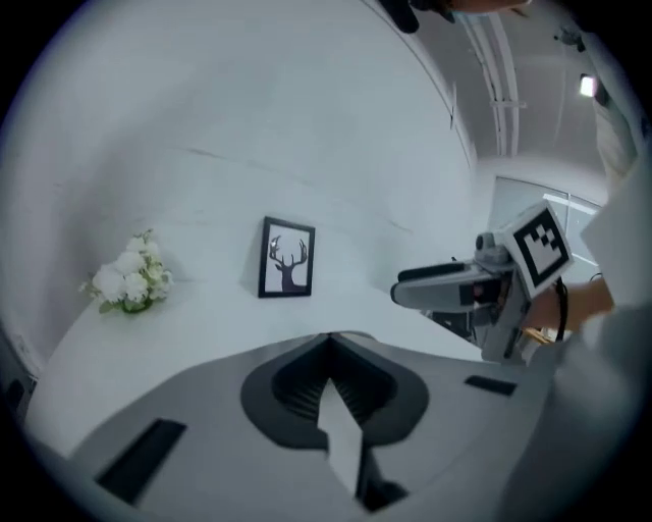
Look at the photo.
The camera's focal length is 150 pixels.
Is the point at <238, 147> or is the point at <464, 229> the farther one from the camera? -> the point at <464, 229>
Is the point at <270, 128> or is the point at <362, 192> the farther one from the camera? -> the point at <362, 192>
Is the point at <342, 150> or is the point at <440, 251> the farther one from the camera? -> the point at <440, 251>
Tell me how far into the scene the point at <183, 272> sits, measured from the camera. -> 291mm
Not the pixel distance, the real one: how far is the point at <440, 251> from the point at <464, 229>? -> 938mm
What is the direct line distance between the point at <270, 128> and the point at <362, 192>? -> 359mm
